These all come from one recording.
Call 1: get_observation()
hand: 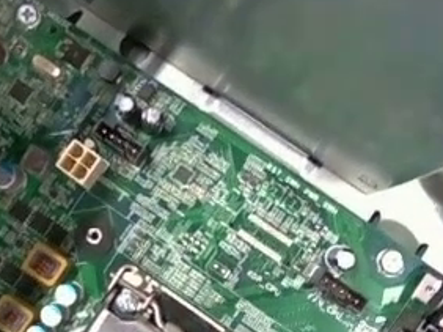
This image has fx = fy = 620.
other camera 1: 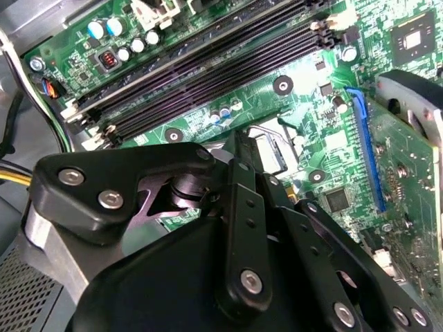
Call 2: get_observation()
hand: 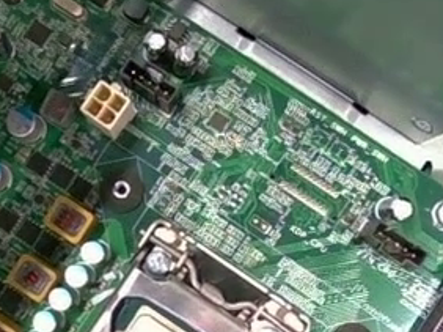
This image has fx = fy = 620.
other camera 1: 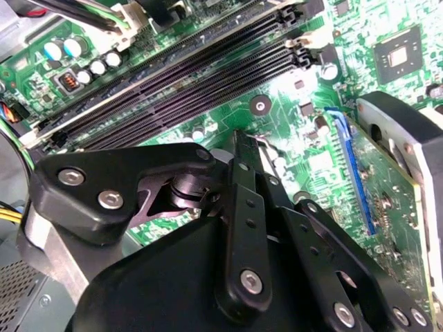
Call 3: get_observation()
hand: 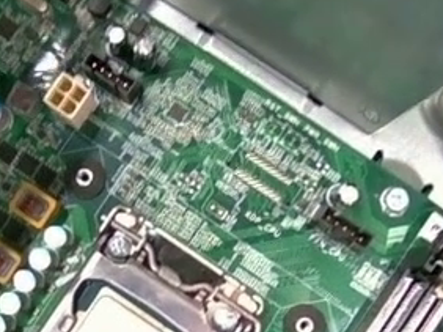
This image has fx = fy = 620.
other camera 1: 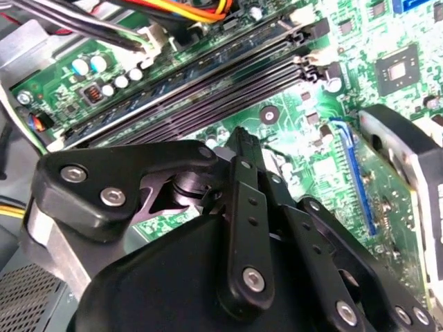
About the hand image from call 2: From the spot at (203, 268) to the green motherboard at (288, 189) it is 3.2 centimeters.
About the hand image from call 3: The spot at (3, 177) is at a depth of 17.6 centimeters.
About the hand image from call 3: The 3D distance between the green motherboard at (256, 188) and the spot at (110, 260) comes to 4.6 centimeters.
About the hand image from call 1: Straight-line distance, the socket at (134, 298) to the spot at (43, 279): 2.7 centimeters.
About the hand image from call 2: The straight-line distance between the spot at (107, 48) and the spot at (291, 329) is 9.2 centimeters.
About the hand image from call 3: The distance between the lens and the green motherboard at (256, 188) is 18.1 centimeters.
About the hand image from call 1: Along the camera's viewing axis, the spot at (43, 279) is 17.5 centimeters out.
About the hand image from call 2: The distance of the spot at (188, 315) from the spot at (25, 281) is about 4.4 centimeters.
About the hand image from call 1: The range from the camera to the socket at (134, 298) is 18.0 centimeters.
